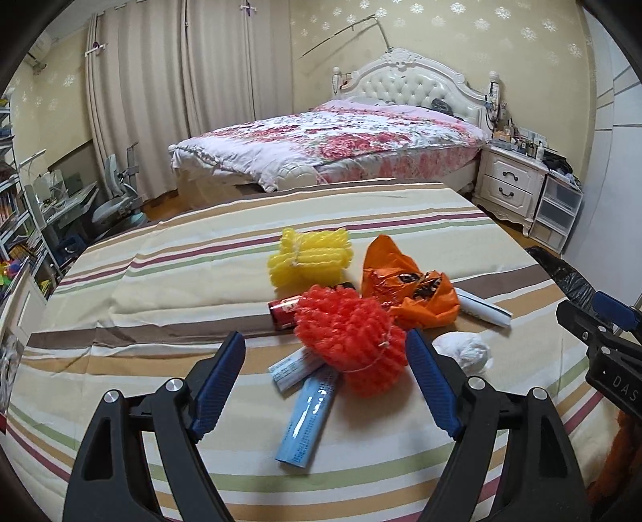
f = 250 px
checking depth order, the point at (318, 453) or the point at (497, 287) nearer the camera?
=> point at (318, 453)
What's farther from the viewpoint: the point at (502, 151) or the point at (369, 336)?
=> point at (502, 151)
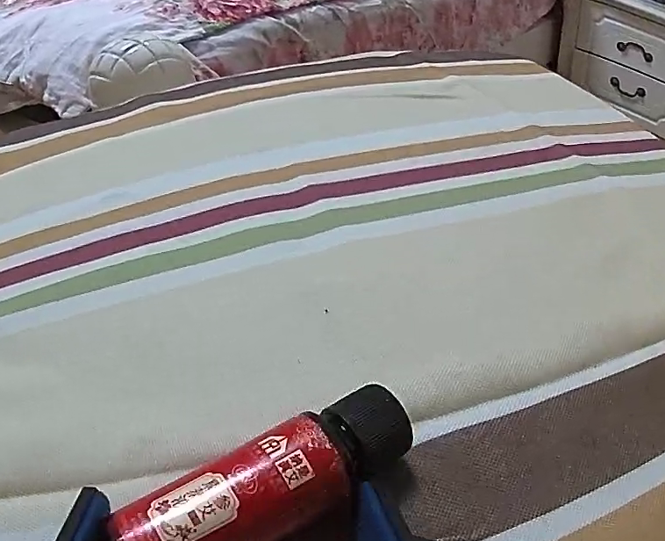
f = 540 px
checking depth order, the point at (624, 1) or the point at (113, 3) nearer the camera?
=> point at (113, 3)
What's farther from the viewpoint: the point at (188, 264) or the point at (637, 447)?
=> point at (188, 264)
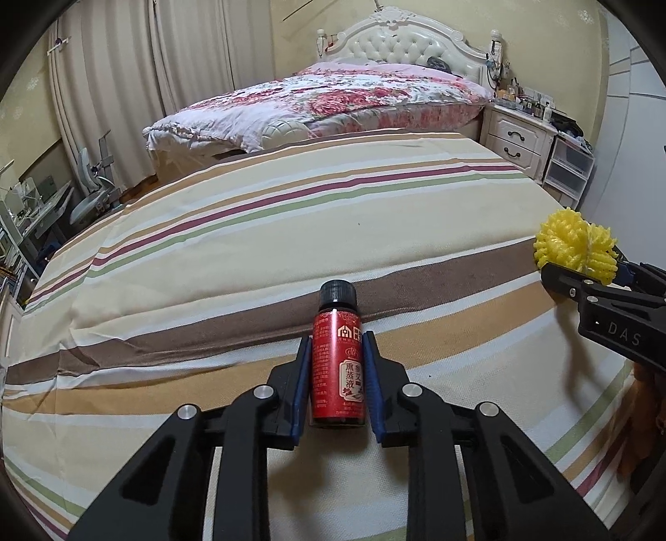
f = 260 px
checking depth order, the point at (498, 127) or the point at (327, 405) nearer the camera?
=> point at (327, 405)
What's farther from the viewpoint: the point at (342, 303) or the point at (206, 292)?
=> point at (206, 292)
